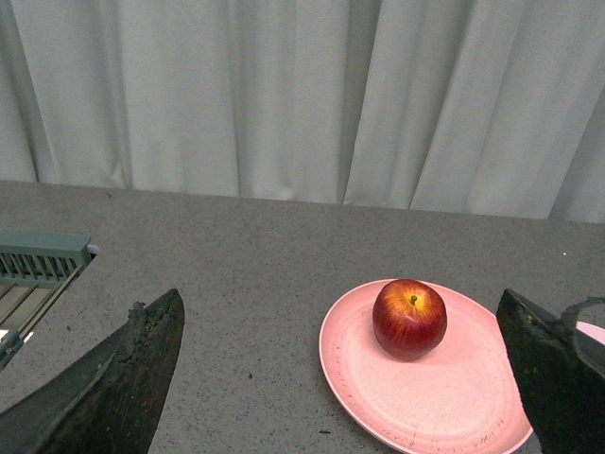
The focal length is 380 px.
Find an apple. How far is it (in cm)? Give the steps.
Position in the image: (408, 312)
Opposite edges: (409, 279), (409, 360)
Apparent span = 360 - 279 = 81 px
Physical span: about 8.5 cm
Depth = focal length * physical span / apparent span = 380 * 8.5 / 81 = 39.9 cm
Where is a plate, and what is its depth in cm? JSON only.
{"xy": [452, 401], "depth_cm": 37.6}
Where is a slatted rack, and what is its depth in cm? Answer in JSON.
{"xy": [41, 262], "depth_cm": 56.8}
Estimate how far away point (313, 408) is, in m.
0.368
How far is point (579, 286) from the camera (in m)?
0.558
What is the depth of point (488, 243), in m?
0.640
